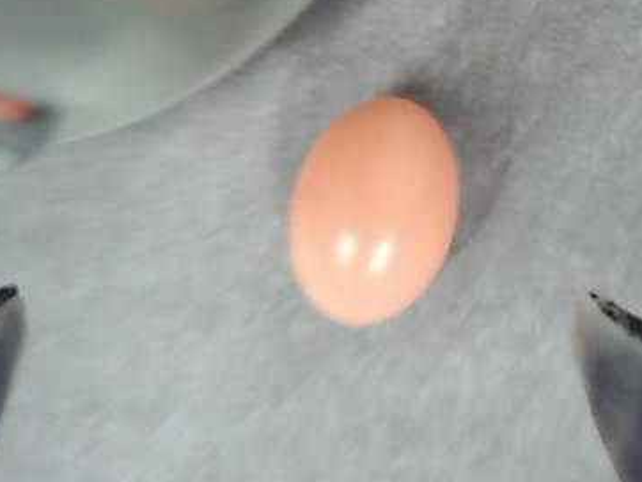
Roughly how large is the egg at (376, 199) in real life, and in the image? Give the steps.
True size: about 6.0 cm
Endpoints: (351, 325), (397, 97)
Size in pixels = sqrt((397 - 351)^2 + (325 - 97)^2) = 233 px
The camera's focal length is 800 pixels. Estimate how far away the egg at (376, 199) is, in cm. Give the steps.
Distance = focal length * true size / size in pixels = 800 * 6.0 / 233 = 20.6 cm
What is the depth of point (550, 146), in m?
0.224
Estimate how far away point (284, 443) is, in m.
0.234
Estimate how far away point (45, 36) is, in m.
0.145
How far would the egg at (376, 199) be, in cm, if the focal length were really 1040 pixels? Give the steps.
Distance = focal length * true size / size in pixels = 1040 * 6.0 / 233 = 26.8 cm
